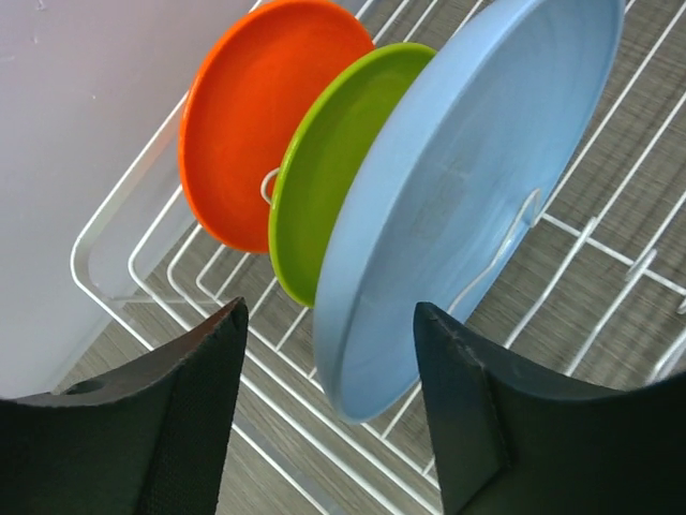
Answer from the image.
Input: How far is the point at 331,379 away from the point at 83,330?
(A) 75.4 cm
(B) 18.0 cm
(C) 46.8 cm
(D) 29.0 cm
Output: D
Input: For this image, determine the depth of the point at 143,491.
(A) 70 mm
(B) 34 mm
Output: A
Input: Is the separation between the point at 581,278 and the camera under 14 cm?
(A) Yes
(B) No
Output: B
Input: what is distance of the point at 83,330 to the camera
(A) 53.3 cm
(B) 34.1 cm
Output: B
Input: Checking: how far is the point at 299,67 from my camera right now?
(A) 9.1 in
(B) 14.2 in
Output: A
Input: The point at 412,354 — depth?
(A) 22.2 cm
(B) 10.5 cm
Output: A
